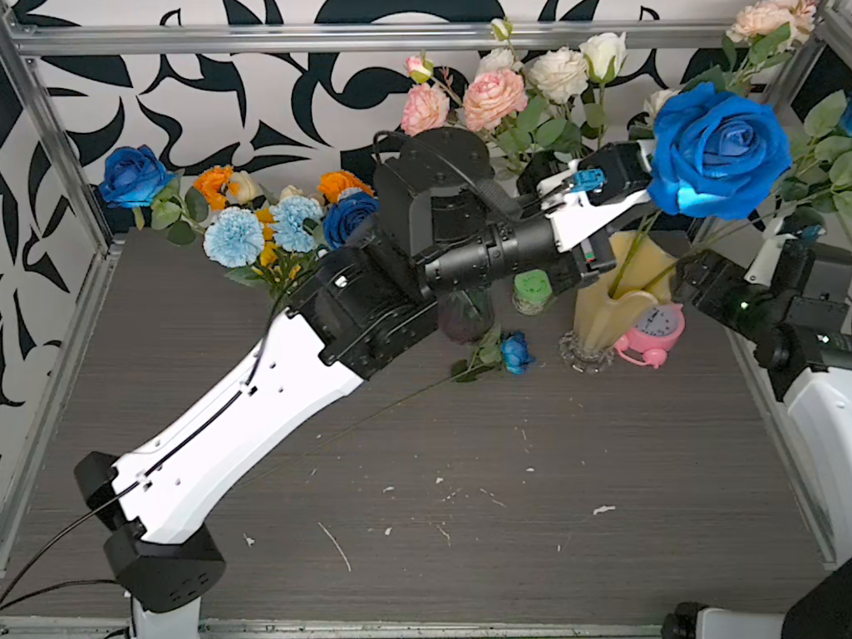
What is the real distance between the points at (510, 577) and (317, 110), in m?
0.78
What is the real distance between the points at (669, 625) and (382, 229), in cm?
57.9
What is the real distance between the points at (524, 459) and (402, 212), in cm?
66.8
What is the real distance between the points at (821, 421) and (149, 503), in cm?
53.3
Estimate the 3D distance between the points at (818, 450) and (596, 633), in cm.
43.3
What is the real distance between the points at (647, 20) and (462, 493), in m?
0.76
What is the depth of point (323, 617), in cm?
80.3
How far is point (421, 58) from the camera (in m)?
0.70
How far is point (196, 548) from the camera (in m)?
0.48
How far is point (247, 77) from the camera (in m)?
1.01
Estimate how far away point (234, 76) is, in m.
1.01
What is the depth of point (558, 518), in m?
0.89
